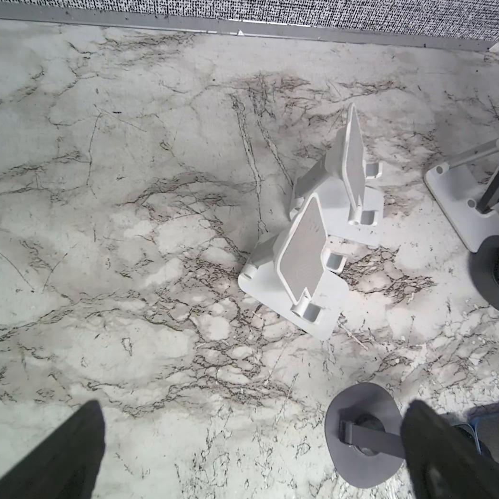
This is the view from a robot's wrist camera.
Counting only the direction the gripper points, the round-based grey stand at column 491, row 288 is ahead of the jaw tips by 24.7 cm.
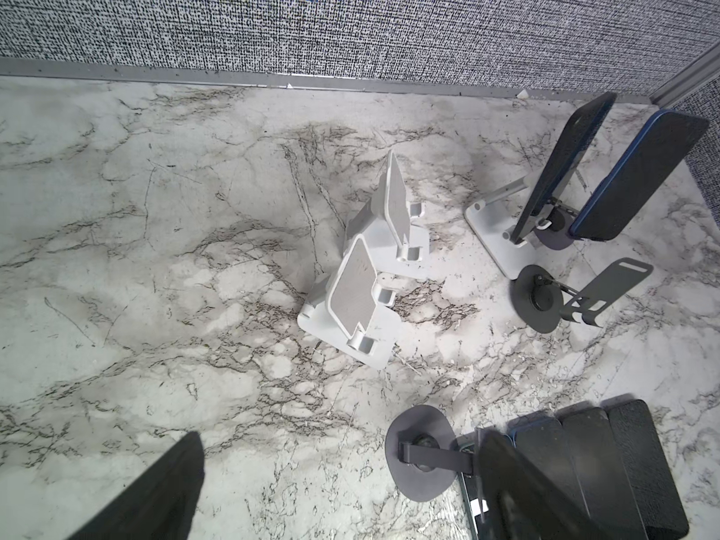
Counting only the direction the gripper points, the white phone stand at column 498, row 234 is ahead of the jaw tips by 33.4 cm.
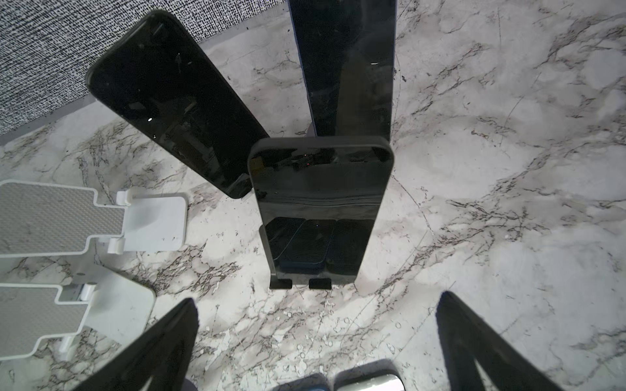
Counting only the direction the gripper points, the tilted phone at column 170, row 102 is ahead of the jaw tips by 11.2 cm.
